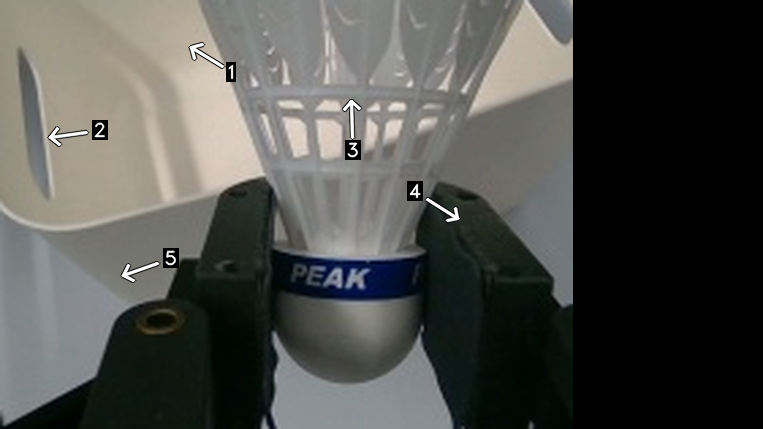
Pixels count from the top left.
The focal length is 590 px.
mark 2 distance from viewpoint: 29 cm.
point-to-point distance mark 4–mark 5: 18 cm.
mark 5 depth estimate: 25 cm.
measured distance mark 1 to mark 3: 32 cm.
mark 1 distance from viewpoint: 38 cm.
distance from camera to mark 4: 9 cm.
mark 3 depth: 8 cm.
